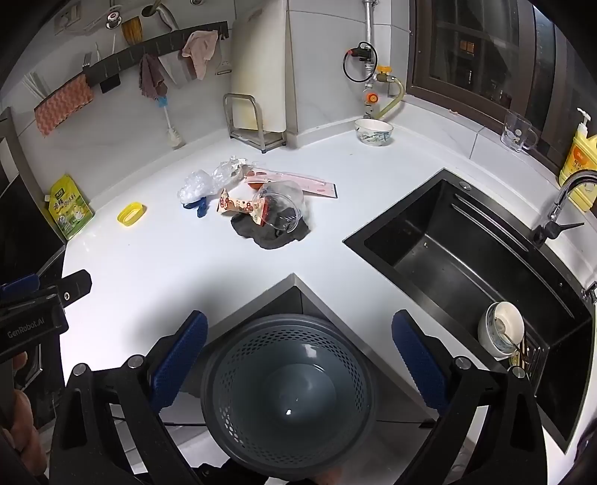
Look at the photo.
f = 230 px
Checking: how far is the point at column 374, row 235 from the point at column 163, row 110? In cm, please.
67.3 cm.

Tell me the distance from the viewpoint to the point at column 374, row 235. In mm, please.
379 mm.

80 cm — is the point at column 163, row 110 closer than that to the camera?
Yep.

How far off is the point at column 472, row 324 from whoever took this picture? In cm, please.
44.5 cm.

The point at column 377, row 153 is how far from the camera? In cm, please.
56.9 cm.

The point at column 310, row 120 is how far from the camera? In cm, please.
57.2 cm.

